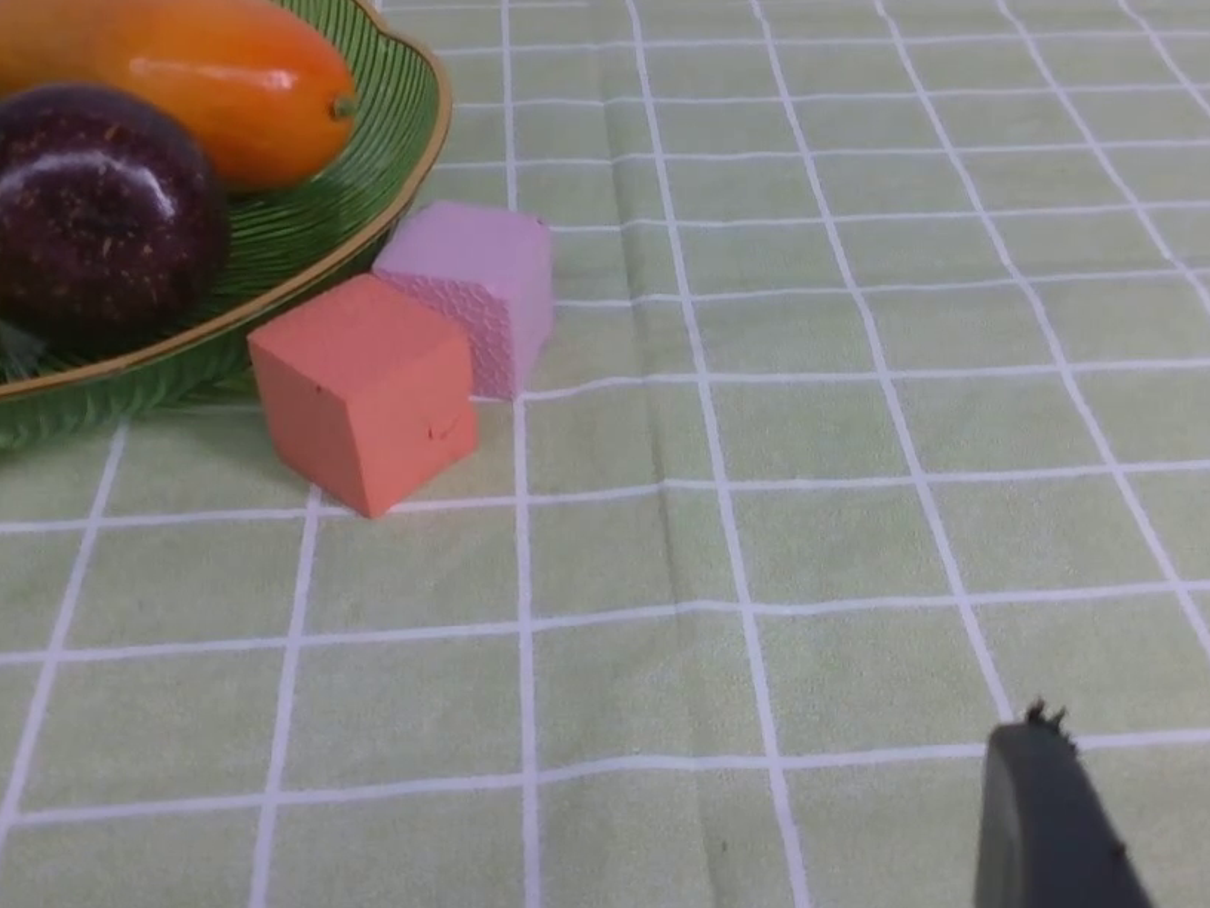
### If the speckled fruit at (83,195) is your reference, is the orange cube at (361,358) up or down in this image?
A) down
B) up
A

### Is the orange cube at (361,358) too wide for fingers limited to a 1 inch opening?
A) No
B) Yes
B

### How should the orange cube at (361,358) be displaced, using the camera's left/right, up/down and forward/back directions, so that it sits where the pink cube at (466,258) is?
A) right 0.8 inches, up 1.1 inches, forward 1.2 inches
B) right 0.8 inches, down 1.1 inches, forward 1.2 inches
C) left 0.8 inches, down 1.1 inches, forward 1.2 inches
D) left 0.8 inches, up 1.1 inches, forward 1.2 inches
A

